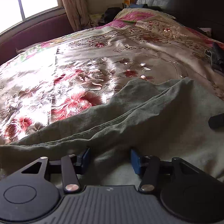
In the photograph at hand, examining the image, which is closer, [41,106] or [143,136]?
[143,136]

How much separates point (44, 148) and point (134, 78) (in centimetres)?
24.1

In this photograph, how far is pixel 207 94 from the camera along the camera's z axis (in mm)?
188

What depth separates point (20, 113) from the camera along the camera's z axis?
242mm

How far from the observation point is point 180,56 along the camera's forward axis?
388 millimetres

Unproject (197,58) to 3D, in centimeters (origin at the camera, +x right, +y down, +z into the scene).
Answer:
(30.2, -19.4, 35.3)

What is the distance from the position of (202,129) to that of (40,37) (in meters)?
2.186

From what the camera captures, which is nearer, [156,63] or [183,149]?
[183,149]

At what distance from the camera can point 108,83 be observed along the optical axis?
288 mm

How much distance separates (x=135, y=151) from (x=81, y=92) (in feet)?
0.622

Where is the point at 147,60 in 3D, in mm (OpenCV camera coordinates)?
(106, -155, 356)

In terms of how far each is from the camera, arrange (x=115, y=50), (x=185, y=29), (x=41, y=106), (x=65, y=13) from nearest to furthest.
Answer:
(x=41, y=106) → (x=115, y=50) → (x=185, y=29) → (x=65, y=13)

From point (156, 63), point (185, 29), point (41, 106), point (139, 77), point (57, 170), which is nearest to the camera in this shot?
point (57, 170)

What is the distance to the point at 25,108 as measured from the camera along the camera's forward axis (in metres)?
0.254

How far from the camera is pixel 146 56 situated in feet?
1.276

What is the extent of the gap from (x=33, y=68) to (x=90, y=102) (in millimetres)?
390

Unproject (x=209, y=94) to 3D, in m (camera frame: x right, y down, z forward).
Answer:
(0.180, -0.036, 0.187)

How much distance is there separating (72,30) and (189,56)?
1938 millimetres

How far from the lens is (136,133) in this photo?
150 mm

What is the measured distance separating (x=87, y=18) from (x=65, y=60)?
72.04 inches

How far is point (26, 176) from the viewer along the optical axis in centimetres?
5.8

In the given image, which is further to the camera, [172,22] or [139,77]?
[172,22]

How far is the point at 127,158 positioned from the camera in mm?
142
